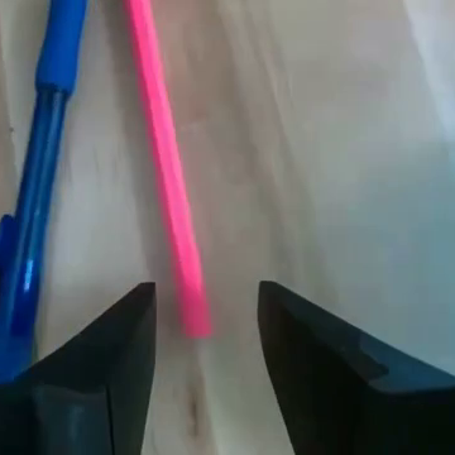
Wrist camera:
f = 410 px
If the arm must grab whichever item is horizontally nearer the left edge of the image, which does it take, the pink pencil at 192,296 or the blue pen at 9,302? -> The blue pen
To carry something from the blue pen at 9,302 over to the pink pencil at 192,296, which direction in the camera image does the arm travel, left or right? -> Right
